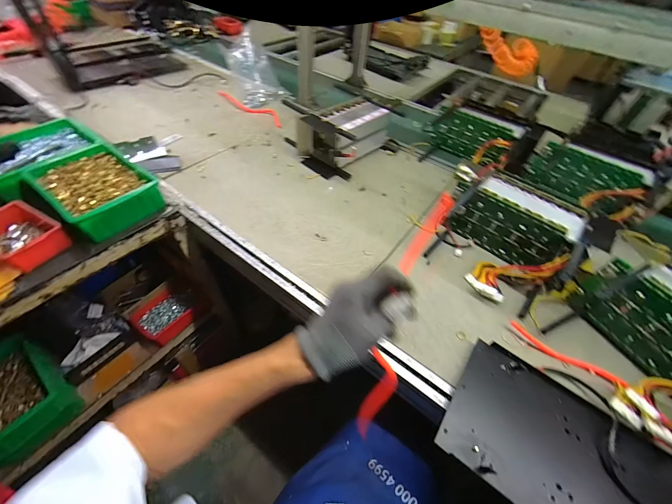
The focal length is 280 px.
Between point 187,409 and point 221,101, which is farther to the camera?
point 221,101

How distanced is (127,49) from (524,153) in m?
1.81

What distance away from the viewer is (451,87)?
145.5cm

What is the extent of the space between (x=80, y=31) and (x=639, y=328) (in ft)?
8.23

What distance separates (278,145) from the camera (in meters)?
0.89

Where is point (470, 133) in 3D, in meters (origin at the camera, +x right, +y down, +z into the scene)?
(0.415, -0.365, 0.871)

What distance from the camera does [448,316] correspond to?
1.825ft

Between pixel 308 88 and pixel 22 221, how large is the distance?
35.27 inches

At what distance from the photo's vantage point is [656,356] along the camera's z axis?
48.6cm

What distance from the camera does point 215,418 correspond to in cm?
29.3

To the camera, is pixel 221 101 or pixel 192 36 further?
pixel 192 36

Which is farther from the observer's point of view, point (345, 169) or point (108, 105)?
point (108, 105)

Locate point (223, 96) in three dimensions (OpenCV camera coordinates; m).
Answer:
(-0.427, -0.592, 1.078)

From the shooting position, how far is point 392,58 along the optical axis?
146.0 centimetres

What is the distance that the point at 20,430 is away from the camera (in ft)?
1.97

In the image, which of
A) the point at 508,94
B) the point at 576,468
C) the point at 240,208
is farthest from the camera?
the point at 508,94

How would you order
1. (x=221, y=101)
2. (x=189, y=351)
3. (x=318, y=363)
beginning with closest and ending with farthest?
(x=318, y=363), (x=189, y=351), (x=221, y=101)

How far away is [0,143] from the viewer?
0.68m

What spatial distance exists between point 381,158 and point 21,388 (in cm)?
112.2

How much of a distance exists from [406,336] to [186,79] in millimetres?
1318

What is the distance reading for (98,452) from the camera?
239mm

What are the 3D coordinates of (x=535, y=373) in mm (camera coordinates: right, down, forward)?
(332, 201, 471)

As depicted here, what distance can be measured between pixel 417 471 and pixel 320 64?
4.786ft
